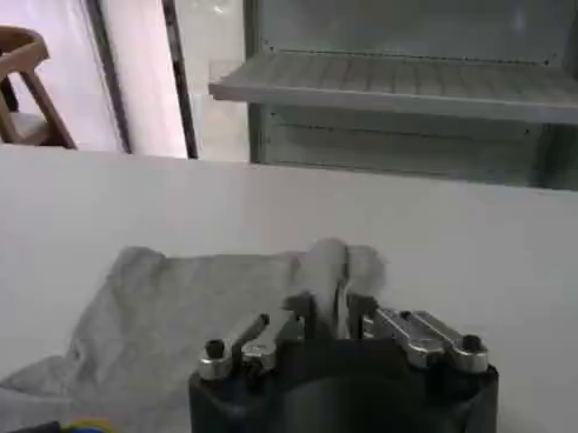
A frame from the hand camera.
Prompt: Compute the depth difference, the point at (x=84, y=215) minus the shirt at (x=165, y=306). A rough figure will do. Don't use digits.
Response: Eight centimetres.

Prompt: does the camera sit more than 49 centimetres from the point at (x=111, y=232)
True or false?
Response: False.

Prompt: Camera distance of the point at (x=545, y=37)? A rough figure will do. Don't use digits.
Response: One hundred centimetres.

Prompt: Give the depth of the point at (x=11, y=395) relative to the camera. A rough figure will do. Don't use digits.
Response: Eighteen centimetres.

